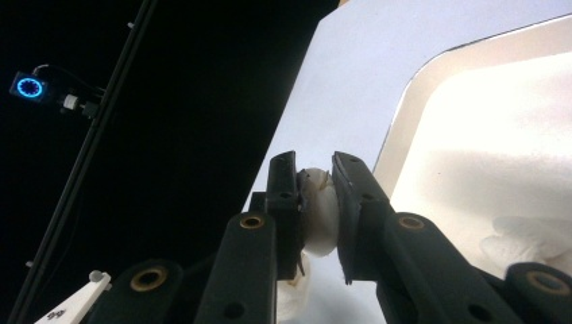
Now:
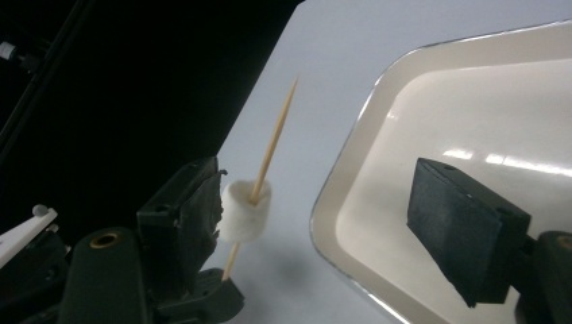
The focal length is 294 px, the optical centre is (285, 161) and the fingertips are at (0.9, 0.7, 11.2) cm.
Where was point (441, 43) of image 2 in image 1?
[467, 45]
